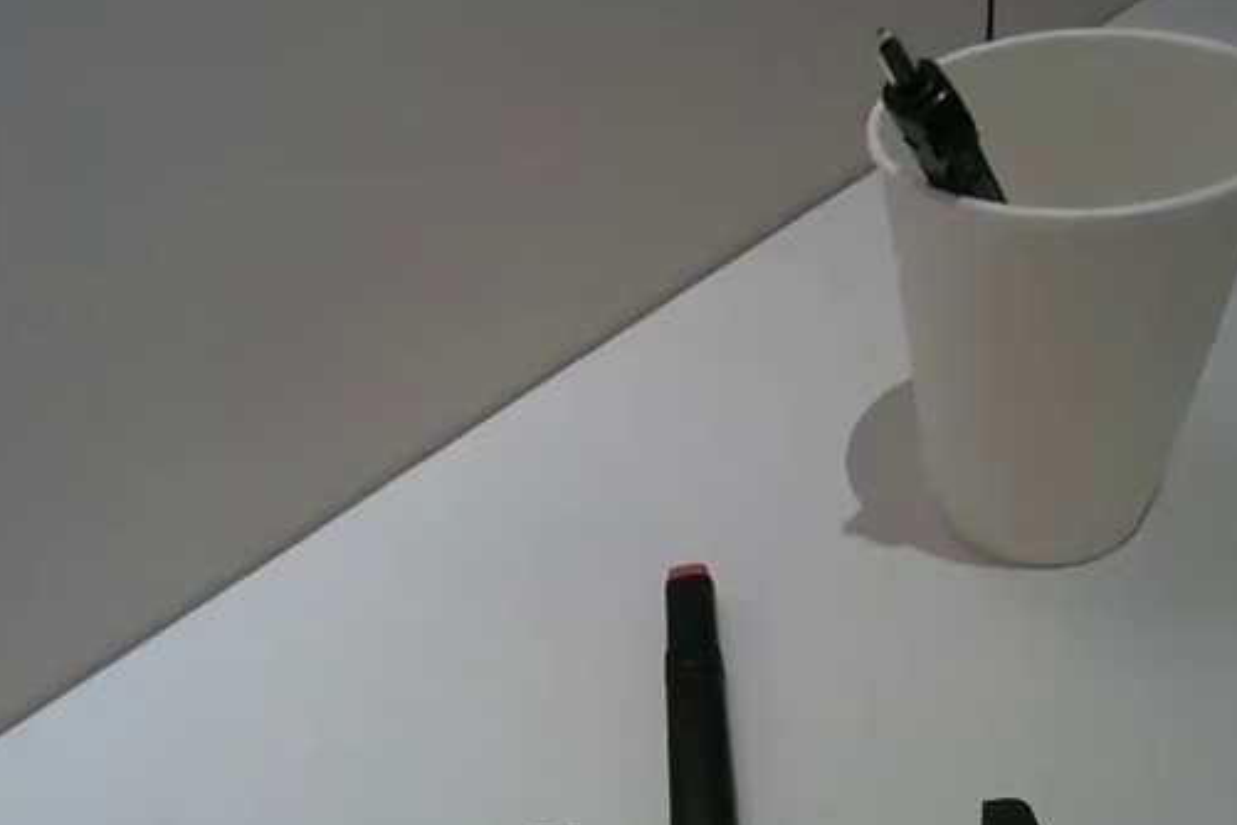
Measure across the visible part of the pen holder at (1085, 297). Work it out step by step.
Actual span ≈ 13.4 cm
Edge pixels: (1083, 562), (1088, 31)
Span in the image = √((1088 - 1083)² + (562 - 31)²) = 531 px
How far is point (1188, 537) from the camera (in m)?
0.275
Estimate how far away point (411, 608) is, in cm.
29.4
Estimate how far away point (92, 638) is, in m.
0.284
